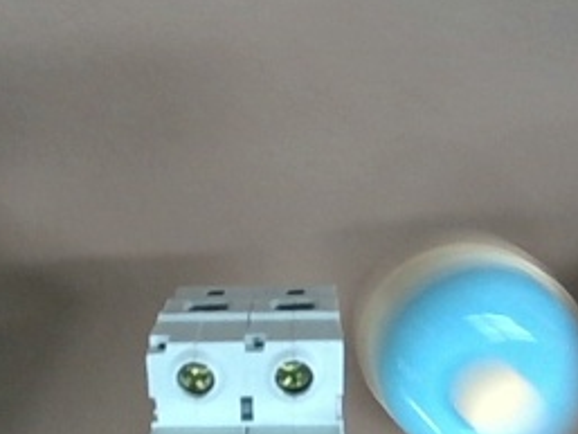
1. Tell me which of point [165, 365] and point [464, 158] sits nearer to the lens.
point [165, 365]
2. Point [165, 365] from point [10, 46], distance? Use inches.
4.9
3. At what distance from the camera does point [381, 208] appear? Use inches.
10.1
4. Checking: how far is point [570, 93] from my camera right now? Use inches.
9.8
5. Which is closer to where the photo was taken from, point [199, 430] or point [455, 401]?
point [199, 430]
